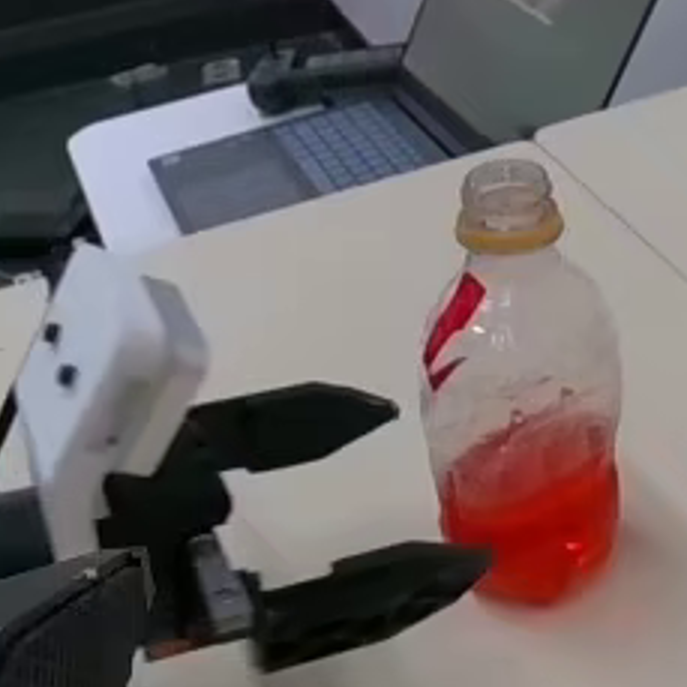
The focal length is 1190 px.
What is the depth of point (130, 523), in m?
0.297
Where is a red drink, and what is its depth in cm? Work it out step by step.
Position in the image: (529, 499)
Edge pixels: (442, 513), (616, 513)
Size in the image = 616 − 442 = 174 px
Actual size ≈ 6.0 cm
Distance = focal length × actual size / size in the image = 1190 × 6.0 / 174 = 41.0 cm
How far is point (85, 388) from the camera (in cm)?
27.1
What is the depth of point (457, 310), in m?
0.362
